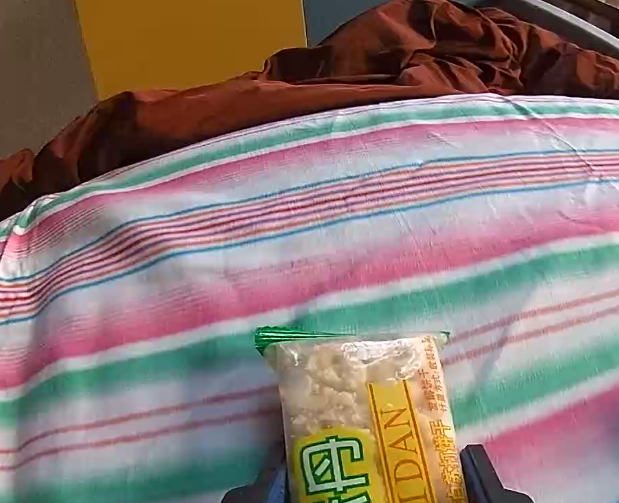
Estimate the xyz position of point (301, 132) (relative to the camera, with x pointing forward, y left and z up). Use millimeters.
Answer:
(248, 6, 72)

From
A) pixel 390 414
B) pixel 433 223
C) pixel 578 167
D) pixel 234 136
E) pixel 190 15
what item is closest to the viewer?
pixel 390 414

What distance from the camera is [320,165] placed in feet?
0.72

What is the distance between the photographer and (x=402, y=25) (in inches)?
15.09

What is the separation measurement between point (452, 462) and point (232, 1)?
0.74 metres

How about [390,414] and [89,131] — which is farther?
[89,131]

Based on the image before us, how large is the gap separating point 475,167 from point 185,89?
0.20m

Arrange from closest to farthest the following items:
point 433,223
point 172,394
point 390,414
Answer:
point 390,414, point 172,394, point 433,223

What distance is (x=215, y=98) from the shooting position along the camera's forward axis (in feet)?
0.89

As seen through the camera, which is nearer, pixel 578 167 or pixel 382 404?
pixel 382 404

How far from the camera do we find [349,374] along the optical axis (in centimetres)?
10.9

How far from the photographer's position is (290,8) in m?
0.65

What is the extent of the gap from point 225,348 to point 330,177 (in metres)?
0.10

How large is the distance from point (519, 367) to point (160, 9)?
74.4 centimetres

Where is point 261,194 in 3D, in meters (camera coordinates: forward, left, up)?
(0.209, 0.024, 0.029)

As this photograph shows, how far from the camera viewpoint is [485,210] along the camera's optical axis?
185 millimetres

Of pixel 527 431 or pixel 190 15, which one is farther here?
pixel 190 15

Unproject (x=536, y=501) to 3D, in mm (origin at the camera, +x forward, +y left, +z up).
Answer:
(95, -66, -72)

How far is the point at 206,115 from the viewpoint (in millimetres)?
267

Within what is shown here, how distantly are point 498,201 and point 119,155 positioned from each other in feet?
0.77

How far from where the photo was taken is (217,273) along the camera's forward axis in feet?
0.57

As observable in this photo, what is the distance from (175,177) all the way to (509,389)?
7.89 inches

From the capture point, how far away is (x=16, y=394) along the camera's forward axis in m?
0.15
